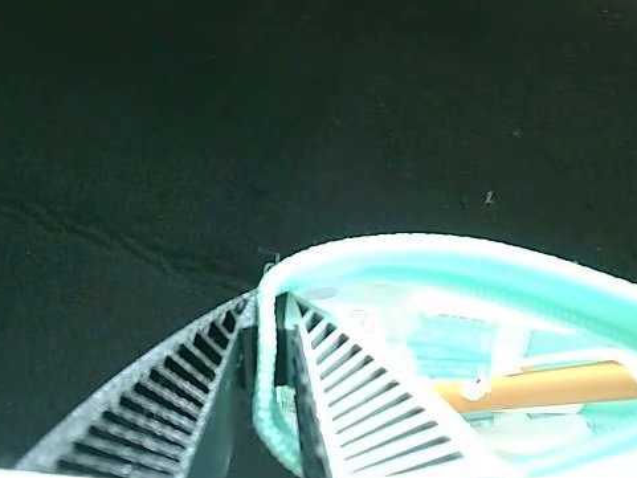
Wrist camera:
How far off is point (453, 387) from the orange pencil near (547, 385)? Going straight from the orange pencil near (547, 385) to point (453, 387) covers 2.2 centimetres.
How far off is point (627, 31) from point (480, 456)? Going straight from point (480, 456) to point (627, 31) covers 31.4 centimetres.
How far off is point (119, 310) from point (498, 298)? Going straight from point (498, 298) to point (119, 310) covers 20.4 centimetres.
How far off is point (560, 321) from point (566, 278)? Going straight from point (566, 278) to point (560, 321) covers 1.2 centimetres.
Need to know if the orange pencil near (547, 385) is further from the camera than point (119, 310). no
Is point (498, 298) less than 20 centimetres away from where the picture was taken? yes
